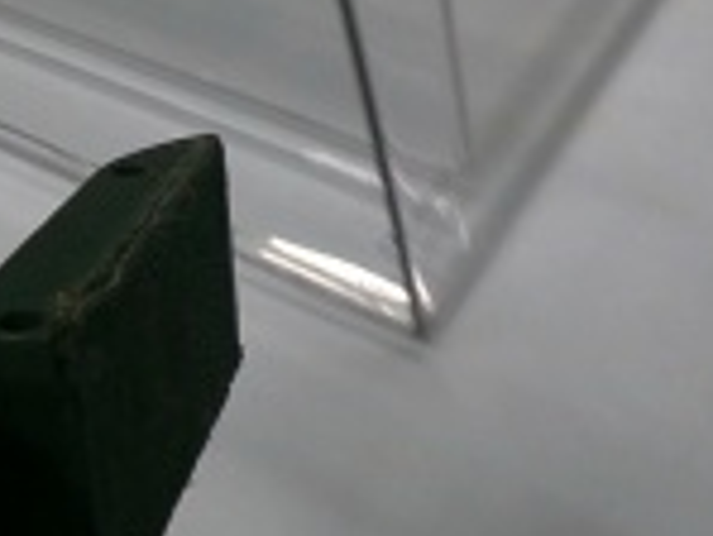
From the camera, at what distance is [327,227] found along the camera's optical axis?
176 mm

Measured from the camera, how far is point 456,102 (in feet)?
0.615

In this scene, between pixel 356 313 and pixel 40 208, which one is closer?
pixel 356 313

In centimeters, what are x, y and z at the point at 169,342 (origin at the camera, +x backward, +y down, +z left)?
(-8.7, 0.6, 1.5)

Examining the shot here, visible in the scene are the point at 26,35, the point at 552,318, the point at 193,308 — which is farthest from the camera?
the point at 26,35

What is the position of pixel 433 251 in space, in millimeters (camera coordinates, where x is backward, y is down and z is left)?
(-169, -3, -13)

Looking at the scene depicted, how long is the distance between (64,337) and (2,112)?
14.9cm

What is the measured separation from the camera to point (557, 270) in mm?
162

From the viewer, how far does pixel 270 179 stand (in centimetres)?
18.5

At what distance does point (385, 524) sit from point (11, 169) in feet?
0.328

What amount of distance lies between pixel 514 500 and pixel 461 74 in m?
0.083

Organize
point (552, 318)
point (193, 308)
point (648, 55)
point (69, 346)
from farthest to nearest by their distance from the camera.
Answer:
point (648, 55) → point (552, 318) → point (193, 308) → point (69, 346)

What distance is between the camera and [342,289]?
168 mm

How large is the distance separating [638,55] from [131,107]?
0.316 feet

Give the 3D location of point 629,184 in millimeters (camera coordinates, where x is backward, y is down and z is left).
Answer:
(-170, -14, -46)

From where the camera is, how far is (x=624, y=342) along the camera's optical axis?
15.3cm

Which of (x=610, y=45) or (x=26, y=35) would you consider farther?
(x=26, y=35)

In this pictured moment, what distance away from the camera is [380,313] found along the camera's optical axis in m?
0.164

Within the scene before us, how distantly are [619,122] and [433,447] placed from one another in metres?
0.068

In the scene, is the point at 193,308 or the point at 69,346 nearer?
the point at 69,346

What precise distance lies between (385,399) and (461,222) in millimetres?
33

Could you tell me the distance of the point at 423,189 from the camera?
17.7 cm

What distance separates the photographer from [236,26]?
210 millimetres
